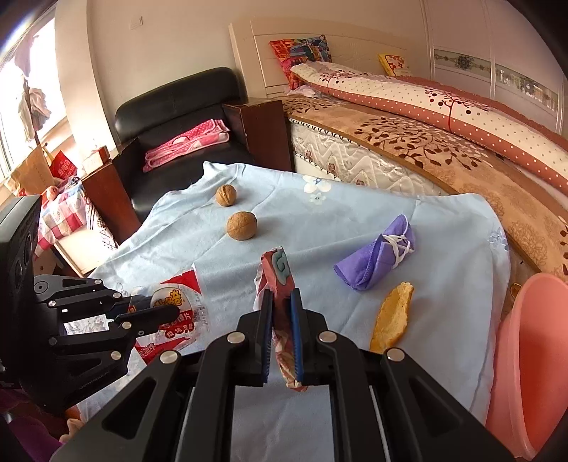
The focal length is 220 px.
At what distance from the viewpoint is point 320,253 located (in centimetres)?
22.6

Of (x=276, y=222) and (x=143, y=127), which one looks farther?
(x=143, y=127)

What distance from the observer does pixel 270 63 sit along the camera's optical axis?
1038mm

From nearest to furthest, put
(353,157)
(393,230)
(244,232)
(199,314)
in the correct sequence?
1. (199,314)
2. (393,230)
3. (244,232)
4. (353,157)

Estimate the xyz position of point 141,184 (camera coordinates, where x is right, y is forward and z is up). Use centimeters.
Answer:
(-61.1, 78.5, 24.5)

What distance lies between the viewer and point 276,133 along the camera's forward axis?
83.5 cm

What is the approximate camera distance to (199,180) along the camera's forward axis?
1.319 ft

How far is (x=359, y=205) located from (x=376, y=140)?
1.023 feet

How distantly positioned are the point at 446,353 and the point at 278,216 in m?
0.25

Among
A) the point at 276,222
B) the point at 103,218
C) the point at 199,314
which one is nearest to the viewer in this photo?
the point at 199,314

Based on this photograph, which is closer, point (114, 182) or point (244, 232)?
point (244, 232)

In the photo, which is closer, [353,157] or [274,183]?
[274,183]

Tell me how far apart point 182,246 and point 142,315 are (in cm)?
15.7

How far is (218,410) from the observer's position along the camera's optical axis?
0.04 m

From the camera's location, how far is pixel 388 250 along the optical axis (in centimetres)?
19.1

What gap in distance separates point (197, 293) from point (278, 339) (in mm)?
87

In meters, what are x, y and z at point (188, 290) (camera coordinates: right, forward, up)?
(-0.077, 0.164, -0.040)

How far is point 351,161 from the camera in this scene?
24.23 inches

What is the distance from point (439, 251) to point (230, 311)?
239mm

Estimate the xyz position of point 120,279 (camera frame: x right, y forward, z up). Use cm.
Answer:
(-23.1, 24.6, -5.5)

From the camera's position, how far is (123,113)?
33.94 inches

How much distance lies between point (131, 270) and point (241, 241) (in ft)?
0.56

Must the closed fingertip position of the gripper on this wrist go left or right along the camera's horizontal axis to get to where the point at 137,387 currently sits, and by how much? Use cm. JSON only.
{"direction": "left", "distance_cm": 4.8}

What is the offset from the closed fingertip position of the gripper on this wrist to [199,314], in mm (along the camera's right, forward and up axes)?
(-70, 35, -24)

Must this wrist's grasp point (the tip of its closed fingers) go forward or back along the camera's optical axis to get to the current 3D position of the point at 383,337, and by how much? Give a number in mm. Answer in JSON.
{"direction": "forward", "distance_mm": 21}

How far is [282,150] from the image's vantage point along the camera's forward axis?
0.90 meters

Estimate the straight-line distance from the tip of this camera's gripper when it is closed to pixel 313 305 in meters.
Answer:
0.07
